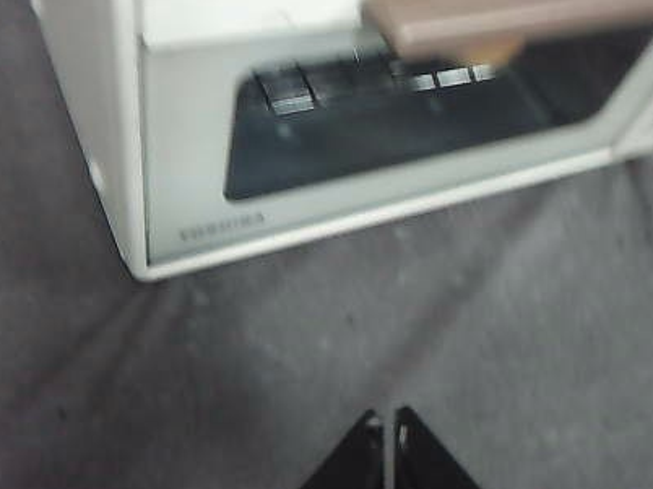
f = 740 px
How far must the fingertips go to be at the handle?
16.2 centimetres
